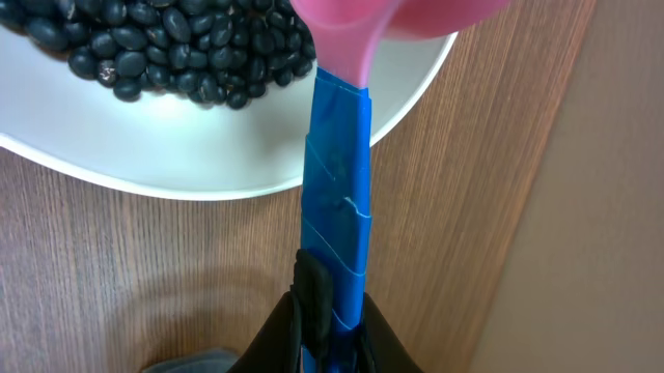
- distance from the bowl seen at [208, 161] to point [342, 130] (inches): 2.5
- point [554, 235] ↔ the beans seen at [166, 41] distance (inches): 15.0
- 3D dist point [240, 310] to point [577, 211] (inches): 12.8
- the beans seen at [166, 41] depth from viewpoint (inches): 4.9
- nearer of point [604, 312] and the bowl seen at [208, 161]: bowl seen at [208, 161]
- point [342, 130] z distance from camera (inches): 2.8
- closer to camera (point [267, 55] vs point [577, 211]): point [267, 55]
